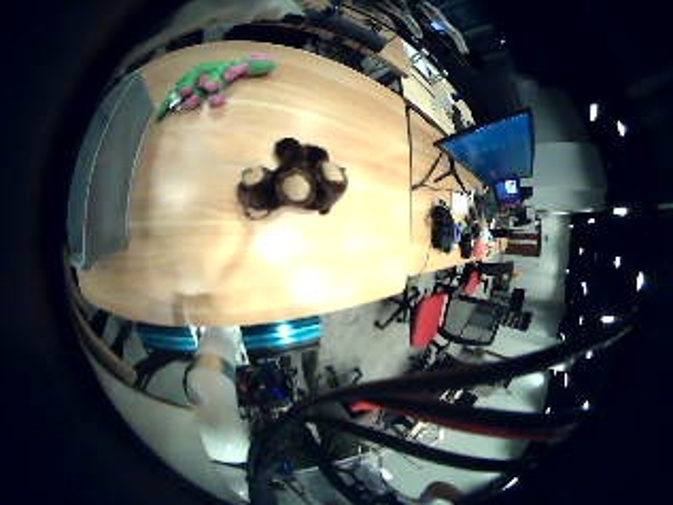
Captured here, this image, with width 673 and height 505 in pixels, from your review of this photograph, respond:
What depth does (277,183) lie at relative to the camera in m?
0.188

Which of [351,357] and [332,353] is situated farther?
[351,357]

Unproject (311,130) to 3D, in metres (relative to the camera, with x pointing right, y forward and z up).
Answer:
(-0.067, 0.309, 0.284)

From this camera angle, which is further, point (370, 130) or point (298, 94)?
point (370, 130)

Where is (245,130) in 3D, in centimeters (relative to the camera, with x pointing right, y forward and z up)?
(-20.0, 24.8, 24.6)

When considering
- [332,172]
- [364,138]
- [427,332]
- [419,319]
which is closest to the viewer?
[332,172]

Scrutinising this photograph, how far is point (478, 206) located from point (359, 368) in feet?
6.410

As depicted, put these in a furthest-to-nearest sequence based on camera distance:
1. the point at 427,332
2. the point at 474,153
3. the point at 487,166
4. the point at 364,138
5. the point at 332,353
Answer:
the point at 332,353 → the point at 427,332 → the point at 487,166 → the point at 474,153 → the point at 364,138

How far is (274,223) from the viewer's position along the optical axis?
31.7 centimetres

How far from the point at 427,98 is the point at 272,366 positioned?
1455 millimetres

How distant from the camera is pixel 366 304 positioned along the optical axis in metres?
1.449

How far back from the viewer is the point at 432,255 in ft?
2.195

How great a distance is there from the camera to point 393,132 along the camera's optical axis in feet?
1.370

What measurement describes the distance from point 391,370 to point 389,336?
0.736 meters

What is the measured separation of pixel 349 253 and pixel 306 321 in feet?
0.777

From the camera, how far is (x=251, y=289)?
0.315m

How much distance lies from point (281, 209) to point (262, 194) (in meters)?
0.085

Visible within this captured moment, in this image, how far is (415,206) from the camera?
1.874 feet

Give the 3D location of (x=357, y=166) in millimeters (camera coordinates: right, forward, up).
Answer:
(54, 379, 225)

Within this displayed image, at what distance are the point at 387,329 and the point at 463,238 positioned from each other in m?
1.307

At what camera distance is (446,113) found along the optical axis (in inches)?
24.90

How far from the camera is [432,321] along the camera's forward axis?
3.912 feet

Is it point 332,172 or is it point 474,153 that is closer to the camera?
point 332,172
